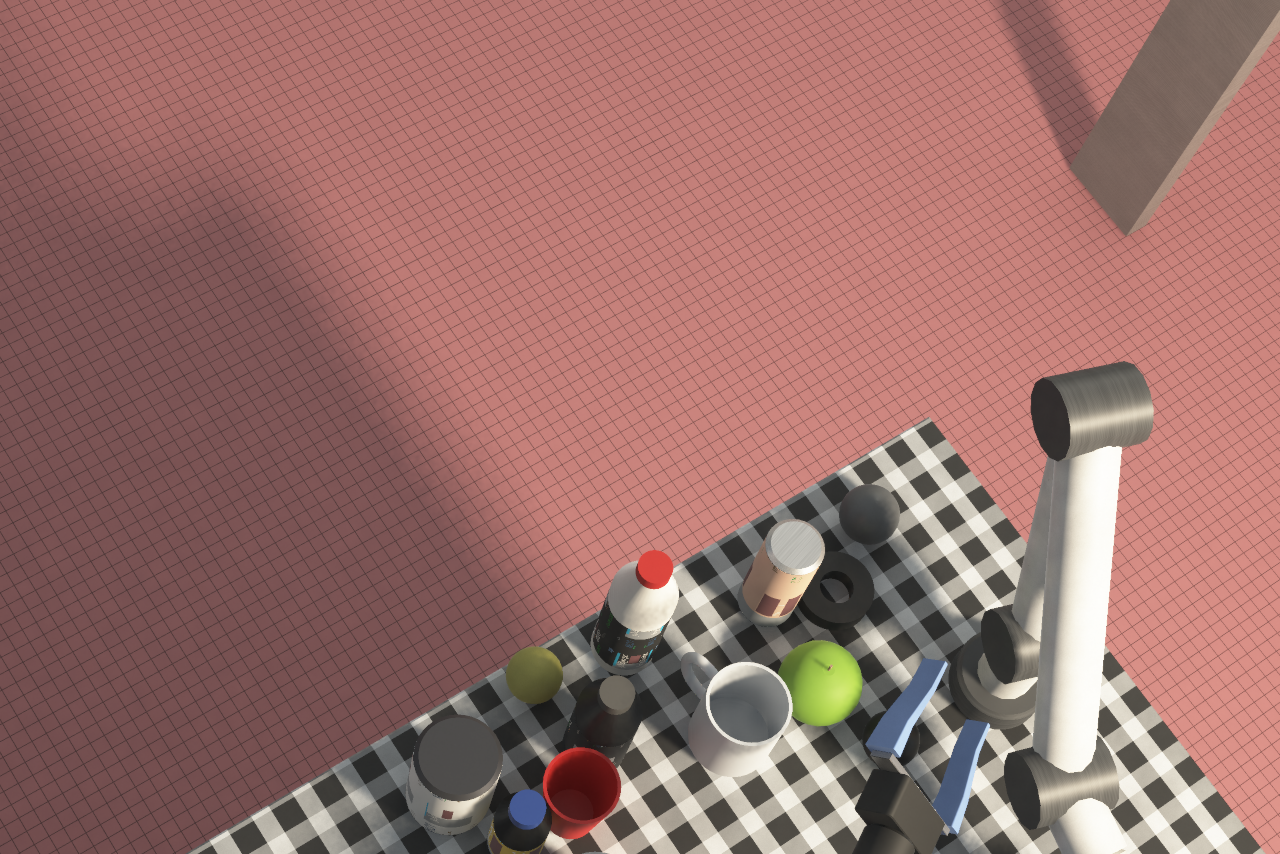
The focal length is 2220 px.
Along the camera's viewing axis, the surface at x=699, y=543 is 3.05 metres out.
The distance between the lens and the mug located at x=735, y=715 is 1.99 metres.
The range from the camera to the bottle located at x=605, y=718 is 1.85 metres.
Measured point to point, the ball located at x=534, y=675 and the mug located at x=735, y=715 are 0.19 metres apart.
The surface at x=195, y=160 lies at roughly 3.20 metres from the camera.
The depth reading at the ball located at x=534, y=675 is 1.93 metres.
